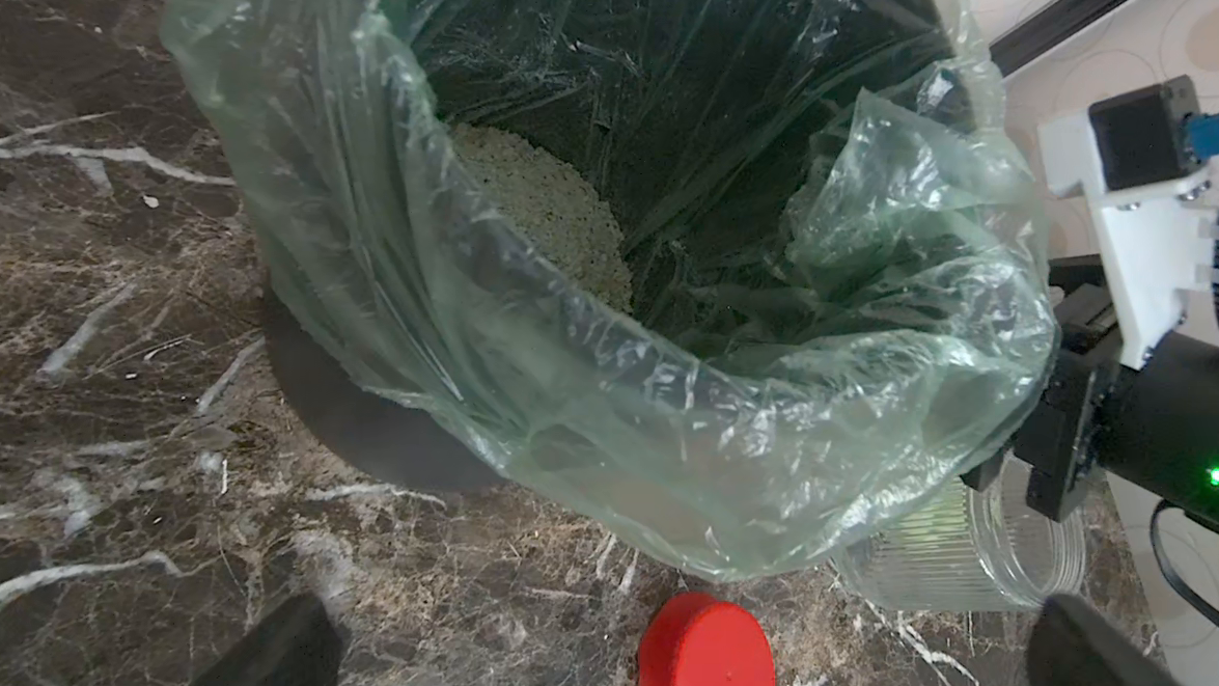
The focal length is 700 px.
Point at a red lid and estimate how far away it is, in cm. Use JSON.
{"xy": [704, 649], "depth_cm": 34.9}
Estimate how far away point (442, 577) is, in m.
0.322
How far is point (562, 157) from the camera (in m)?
0.394
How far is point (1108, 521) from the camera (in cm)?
64.0
